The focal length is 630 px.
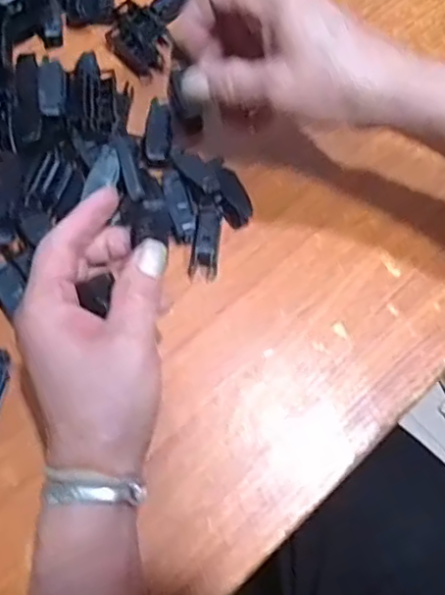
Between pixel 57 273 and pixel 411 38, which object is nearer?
pixel 57 273

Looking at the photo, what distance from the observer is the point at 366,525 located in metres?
0.47

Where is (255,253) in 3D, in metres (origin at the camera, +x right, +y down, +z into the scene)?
(0.022, -0.029, 0.418)

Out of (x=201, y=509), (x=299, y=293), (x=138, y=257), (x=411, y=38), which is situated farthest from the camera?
(x=411, y=38)

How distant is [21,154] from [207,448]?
0.725ft

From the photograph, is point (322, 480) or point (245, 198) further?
point (245, 198)

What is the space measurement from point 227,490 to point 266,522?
0.03 meters

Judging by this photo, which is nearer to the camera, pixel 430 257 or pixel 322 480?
pixel 322 480

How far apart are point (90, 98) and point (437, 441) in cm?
75.4

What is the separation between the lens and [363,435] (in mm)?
380

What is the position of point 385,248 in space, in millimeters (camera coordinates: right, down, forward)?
(110, -33, 421)

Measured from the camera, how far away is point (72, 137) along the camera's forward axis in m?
0.42

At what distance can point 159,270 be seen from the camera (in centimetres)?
33.3

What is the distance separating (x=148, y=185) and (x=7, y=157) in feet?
0.30

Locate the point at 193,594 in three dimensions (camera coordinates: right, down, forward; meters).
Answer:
(-0.016, 0.163, 0.352)

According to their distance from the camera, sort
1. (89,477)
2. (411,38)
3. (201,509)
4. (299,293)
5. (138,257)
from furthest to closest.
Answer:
(411,38) → (299,293) → (201,509) → (138,257) → (89,477)

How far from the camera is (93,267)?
1.178 ft

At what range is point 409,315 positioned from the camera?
1.331 feet

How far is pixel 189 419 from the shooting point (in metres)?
0.38

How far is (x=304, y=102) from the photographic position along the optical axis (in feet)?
1.04

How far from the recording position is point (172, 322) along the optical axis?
1.324ft

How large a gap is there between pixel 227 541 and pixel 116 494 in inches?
3.68

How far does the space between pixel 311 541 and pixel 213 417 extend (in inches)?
6.75
